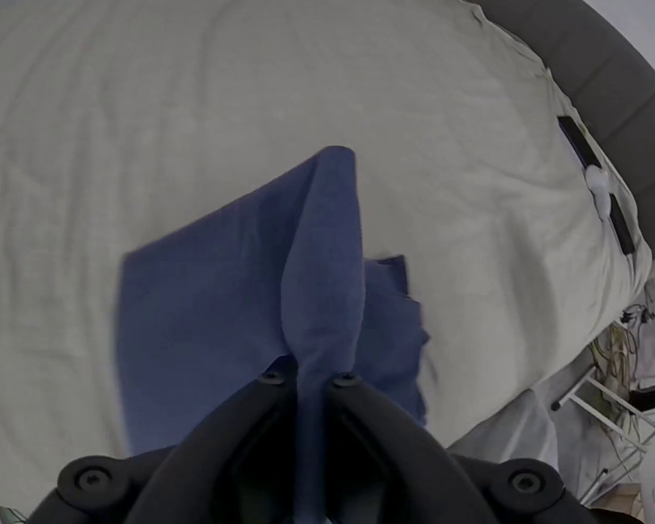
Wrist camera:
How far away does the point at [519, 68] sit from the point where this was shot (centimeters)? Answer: About 58.1 cm.
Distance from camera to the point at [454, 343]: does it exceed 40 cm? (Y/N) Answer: N
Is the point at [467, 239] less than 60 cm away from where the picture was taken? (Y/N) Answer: Y
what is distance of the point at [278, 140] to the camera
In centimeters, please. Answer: I'd say 30.6 cm.
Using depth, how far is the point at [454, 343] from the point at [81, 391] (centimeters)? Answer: roughly 34.8 cm
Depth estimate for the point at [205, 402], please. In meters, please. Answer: That's 0.198 m.
